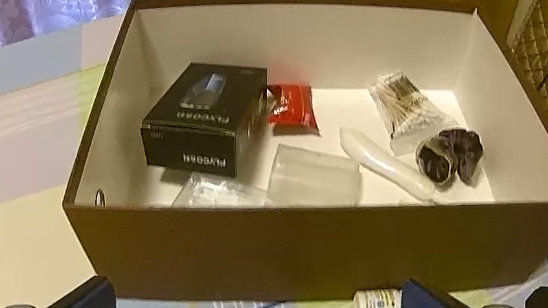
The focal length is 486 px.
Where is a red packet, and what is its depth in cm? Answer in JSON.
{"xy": [293, 107], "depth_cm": 46.3}
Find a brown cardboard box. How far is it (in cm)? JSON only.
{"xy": [327, 243], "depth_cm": 29.0}
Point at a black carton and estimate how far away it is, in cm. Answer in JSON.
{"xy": [205, 121], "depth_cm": 37.9}
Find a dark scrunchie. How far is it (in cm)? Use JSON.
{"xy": [447, 156], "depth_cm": 40.0}
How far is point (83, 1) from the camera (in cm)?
138.9
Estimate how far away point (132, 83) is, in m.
0.417
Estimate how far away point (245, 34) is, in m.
0.456
